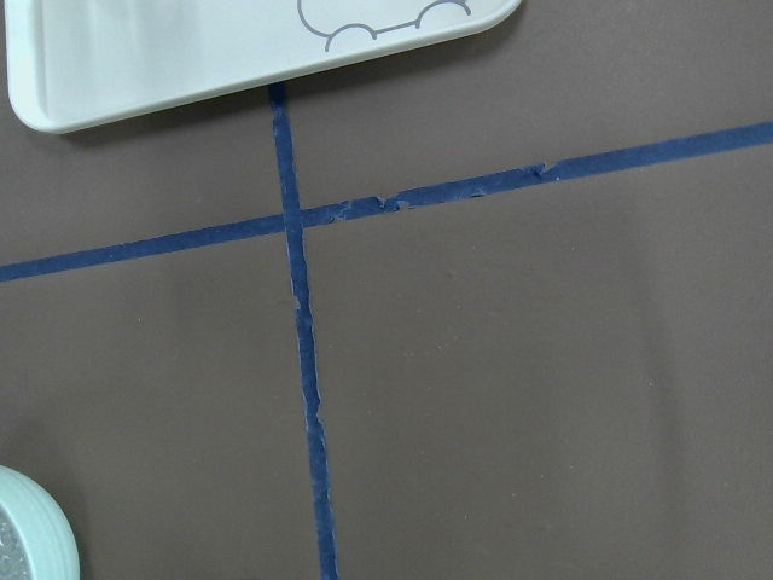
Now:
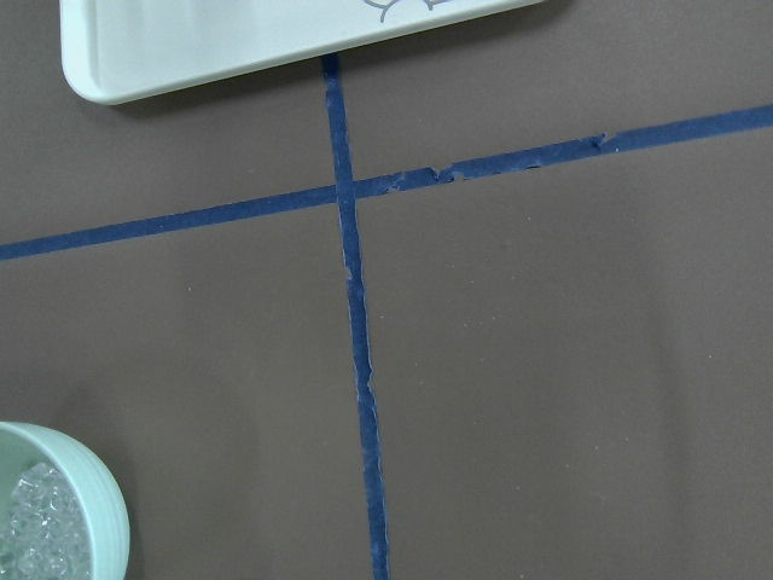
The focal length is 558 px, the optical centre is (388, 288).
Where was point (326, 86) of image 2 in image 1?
[273, 115]
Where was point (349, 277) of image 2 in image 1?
[298, 306]
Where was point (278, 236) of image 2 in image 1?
[227, 265]
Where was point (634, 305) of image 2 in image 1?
[577, 333]
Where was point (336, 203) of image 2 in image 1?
[284, 232]
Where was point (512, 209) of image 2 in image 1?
[457, 238]
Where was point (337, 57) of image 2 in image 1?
[283, 86]
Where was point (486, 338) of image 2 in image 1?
[432, 368]
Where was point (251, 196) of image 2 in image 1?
[200, 225]
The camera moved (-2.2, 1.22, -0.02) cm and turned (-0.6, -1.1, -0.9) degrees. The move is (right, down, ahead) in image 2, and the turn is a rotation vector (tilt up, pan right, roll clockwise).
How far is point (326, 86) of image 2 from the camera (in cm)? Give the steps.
Match in image 1: (273, 115)
Lens distortion: small
Corrected for the turn = (273, 115) rotated by (0.6, 1.1, 0.9) degrees = (287, 108)
Parallax in x = 287 - 326 = -39 px
Pixels from centre = 287 - 388 = -101 px
Depth = (focal length · move right - pixels from centre · move ahead) / parallax = (558 · (-2.2) - (-101) · (-0.02)) / (-39) = (-1227.6 - 2.02) / (-39) = -1229.62 / (-39) = 31.5 cm
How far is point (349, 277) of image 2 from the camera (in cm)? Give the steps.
Match in image 1: (298, 306)
Lens distortion: small
Corrected for the turn = (298, 306) rotated by (0.6, 1.1, 0.9) degrees = (309, 299)
Parallax in x = 309 - 349 = -40 px
Pixels from centre = 309 - 388 = -79 px
Depth = (focal length · move right - pixels from centre · move ahead) / parallax = (558 · (-2.2) - (-79) · (-0.02)) / (-40) = (-1227.6 - 1.58) / (-40) = -1229.18 / (-40) = 30.7 cm
